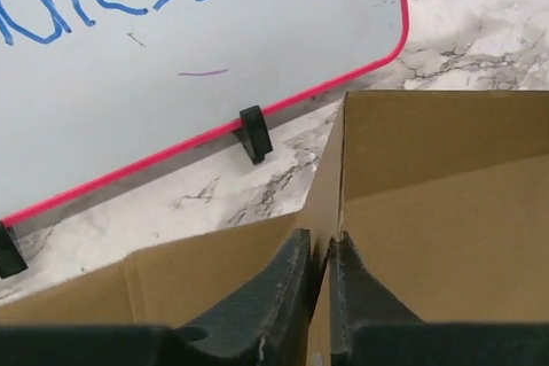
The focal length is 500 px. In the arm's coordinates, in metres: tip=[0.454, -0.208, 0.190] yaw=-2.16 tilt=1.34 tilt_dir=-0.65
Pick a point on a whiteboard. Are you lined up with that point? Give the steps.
Whiteboard: pixel (78, 25)
Going straight down, the gripper lands at: (257, 331)
Offset right in the picture: about -0.108 m
Offset up in the picture: about 0.125 m
Picture right, in the arm's axes = (cos(yaw), sin(yaw)) = (cos(-2.16), sin(-2.16)) = (-0.556, -0.831)
Picture up, in the arm's axes = (-sin(yaw), cos(yaw)) = (0.831, -0.556)
Move = offset right * picture right + offset up * picture up = -0.108 * (-0.556, -0.831) + 0.125 * (0.831, -0.556) = (0.164, 0.020) m
New position = tip + move = (0.454, -0.208) + (0.164, 0.020) = (0.618, -0.188) m
Length of the move = sqrt(0.164^2 + 0.020^2) = 0.165 m
Lined up (within 0.02 m)? 0.165 >= 0.02, so no
